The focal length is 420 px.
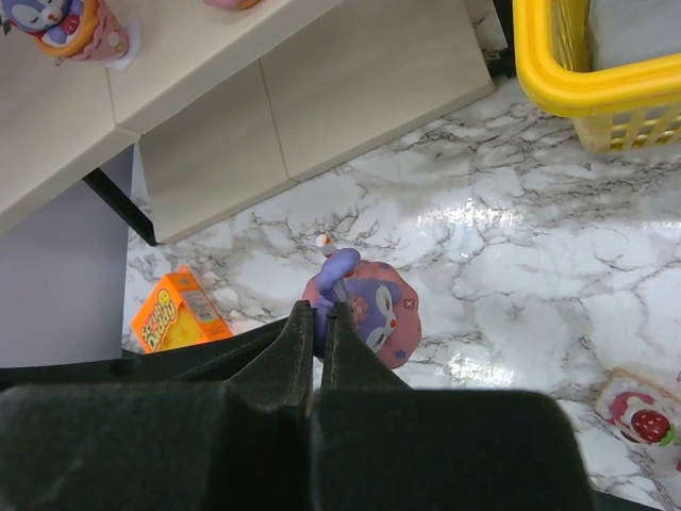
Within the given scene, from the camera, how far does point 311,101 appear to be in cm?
46.0

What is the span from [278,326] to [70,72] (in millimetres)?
293

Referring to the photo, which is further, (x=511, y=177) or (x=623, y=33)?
(x=511, y=177)

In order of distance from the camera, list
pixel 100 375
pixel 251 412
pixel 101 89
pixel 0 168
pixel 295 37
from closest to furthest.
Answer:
pixel 251 412 → pixel 100 375 → pixel 101 89 → pixel 0 168 → pixel 295 37

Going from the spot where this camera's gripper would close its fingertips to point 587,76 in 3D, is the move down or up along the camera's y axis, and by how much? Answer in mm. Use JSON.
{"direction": "up", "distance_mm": 85}

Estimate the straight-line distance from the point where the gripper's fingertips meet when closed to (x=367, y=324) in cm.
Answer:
2.4

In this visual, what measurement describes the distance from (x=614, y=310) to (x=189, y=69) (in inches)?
14.59

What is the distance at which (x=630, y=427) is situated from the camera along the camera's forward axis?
0.291m

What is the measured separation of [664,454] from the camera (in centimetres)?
33.0

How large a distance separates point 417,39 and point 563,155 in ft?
0.578

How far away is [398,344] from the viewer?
0.186 metres

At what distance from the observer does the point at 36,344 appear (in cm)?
57.6

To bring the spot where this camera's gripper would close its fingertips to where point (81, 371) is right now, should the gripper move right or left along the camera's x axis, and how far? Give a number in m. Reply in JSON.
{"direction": "left", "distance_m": 0.085}

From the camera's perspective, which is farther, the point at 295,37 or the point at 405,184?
the point at 295,37

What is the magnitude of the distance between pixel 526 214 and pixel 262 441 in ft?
1.250

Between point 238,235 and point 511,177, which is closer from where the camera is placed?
point 511,177

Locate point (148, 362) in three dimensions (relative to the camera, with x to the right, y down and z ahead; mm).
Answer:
(-71, 38, 152)

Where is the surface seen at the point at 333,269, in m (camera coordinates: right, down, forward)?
(-0.003, 0.004, 0.139)

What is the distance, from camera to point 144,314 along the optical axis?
565 mm

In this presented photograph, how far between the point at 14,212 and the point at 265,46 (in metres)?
0.282

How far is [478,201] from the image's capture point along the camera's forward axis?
399 millimetres

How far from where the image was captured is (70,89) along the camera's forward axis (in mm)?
319

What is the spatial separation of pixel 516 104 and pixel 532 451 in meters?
0.412

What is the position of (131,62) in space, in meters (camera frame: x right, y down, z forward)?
(-0.145, -0.133, 0.282)

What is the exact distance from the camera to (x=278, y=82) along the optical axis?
48.1 centimetres

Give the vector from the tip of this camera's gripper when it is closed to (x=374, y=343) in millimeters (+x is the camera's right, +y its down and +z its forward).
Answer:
(19, 15, 21)

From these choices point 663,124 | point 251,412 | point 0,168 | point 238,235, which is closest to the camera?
point 251,412
